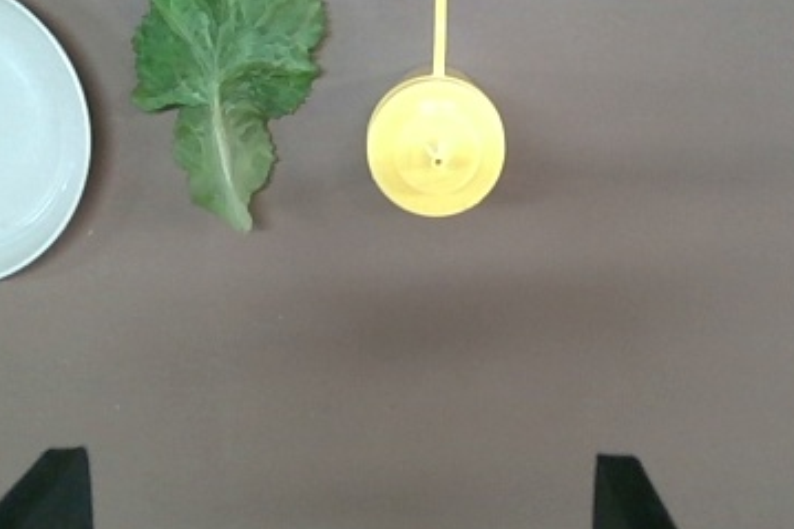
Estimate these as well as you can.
the green lettuce leaf seen at (228,36) side relative to gripper (left/right): left
the green lettuce leaf seen at (228,36) distance along gripper axis (cm): 37.0
